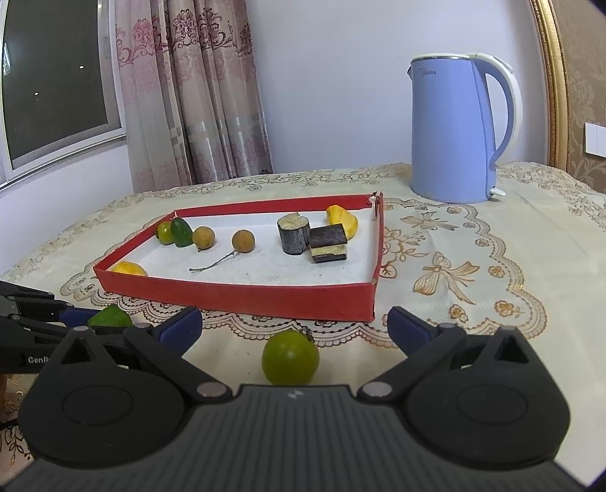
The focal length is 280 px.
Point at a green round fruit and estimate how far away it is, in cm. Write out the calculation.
Location: (291, 357)
Edge pixels: (261, 357), (319, 357)
Size in the image = 319 - 261 = 58 px
True size: about 3.4 cm
Depth = focal length * true size / size in the image = 280 * 3.4 / 58 = 16.4 cm
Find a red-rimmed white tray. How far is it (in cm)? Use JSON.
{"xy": [345, 289], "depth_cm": 18.9}
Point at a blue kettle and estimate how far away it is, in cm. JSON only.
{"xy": [455, 152], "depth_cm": 35.9}
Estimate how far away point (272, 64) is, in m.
1.212
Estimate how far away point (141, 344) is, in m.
0.073
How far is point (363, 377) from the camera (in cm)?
15.8
